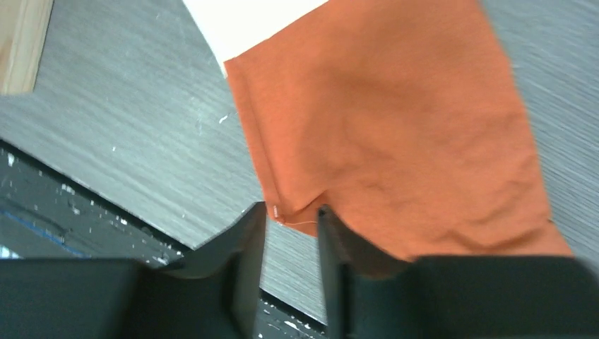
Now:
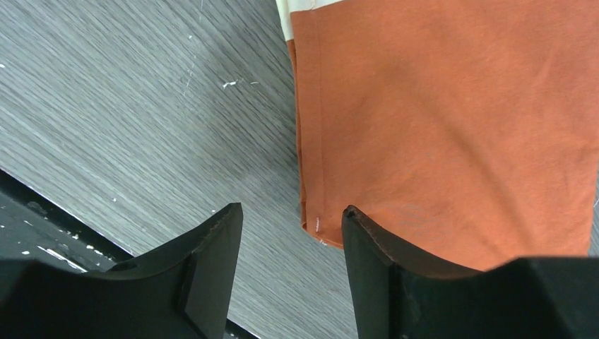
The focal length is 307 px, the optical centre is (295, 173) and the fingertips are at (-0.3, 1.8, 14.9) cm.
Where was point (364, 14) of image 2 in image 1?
[272, 50]
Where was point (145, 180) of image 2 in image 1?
[196, 198]
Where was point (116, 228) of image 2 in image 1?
[189, 236]
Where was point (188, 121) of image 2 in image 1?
[207, 151]
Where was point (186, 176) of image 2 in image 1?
[218, 189]
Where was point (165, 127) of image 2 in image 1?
[196, 159]
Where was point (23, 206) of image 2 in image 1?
[139, 230]
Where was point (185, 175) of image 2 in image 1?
[217, 188]
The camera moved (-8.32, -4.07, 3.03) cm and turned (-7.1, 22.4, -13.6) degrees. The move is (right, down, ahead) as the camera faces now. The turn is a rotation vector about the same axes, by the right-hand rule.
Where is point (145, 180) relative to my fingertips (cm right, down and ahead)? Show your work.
Same point in image 1: (196, 198)
Lens distortion: small
Corrected for the turn = (196, 198) rotated by (7.1, -22.4, 13.6) degrees = (36, 114)
Parallax in x = 36 - 145 = -109 px
Pixels from centre = 36 - 295 = -259 px
Depth = (focal length * move right - pixels from centre * move ahead) / parallax = (307 * (-8.32) - (-259) * 3.03) / (-109) = (-2554.24 - (-784.77)) / (-109) = -1769.47 / (-109) = 16.2 cm
Right of the camera = (x - centre x) * depth / focal length = (145 - 295) * 16.2 / 307 = -7.9 cm
Down from the camera = (y - centre y) * depth / focal length = (180 - 173) * 16.2 / 307 = 0.4 cm
Offset = (right, down, depth) - fingertips = (-7.9, 0.4, 16.2) - (-0.3, 1.8, 14.9) = (-7.6, -1.4, 1.3) cm
Between the fingers? no
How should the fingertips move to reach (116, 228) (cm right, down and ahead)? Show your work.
Same point in image 1: (189, 236)
Lens distortion: small
Corrected for the turn = (189, 236) rotated by (7.1, -22.4, 13.6) degrees = (16, 159)
Parallax in x = 16 - 116 = -100 px
Pixels from centre = 16 - 295 = -279 px
Depth = (focal length * move right - pixels from centre * move ahead) / parallax = (307 * (-8.32) - (-279) * 3.03) / (-100) = (-2554.24 - (-845.37)) / (-100) = -1708.87 / (-100) = 17.1 cm
Right of the camera = (x - centre x) * depth / focal length = (116 - 295) * 17.1 / 307 = -10.0 cm
Down from the camera = (y - centre y) * depth / focal length = (228 - 173) * 17.1 / 307 = 3.1 cm
Offset = (right, down, depth) - fingertips = (-10.0, 3.1, 17.1) - (-0.3, 1.8, 14.9) = (-9.7, 1.3, 2.2) cm
Between the fingers? no
